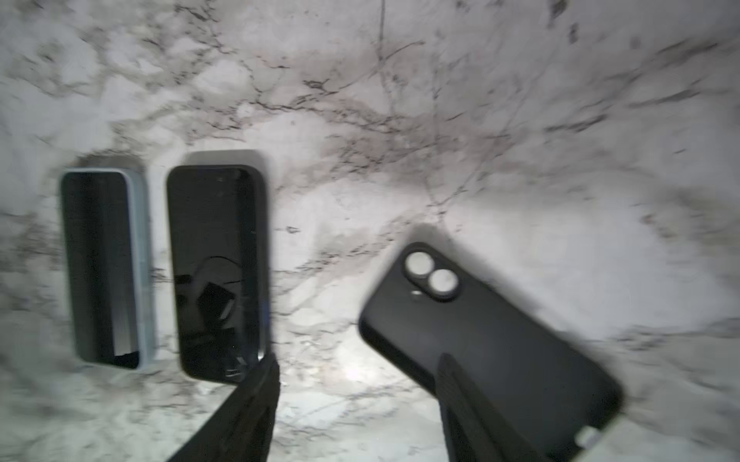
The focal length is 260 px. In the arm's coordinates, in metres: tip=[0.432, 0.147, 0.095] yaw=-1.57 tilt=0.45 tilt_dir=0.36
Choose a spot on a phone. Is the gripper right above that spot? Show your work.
Phone: at (217, 201)
Going straight down, the gripper lands at: (377, 295)
Gap right in the image: about -0.109 m
Gap up in the image: about 0.061 m
Image right, in the arm's axes = (cos(yaw), sin(yaw)) = (cos(-1.57), sin(-1.57)) = (0.001, -1.000)
Image up, in the arm's axes = (-sin(yaw), cos(yaw)) = (1.000, 0.001)
Move = gap right * image right + gap up * image up = -0.109 * (0.001, -1.000) + 0.061 * (1.000, 0.001) = (0.061, 0.109) m
Target = tip + move = (0.432, 0.147) + (0.061, 0.109) = (0.493, 0.256) m
Distance to move = sqrt(0.061^2 + 0.109^2) = 0.125 m
Lined up (within 0.02 m)? 0.125 >= 0.02, so no
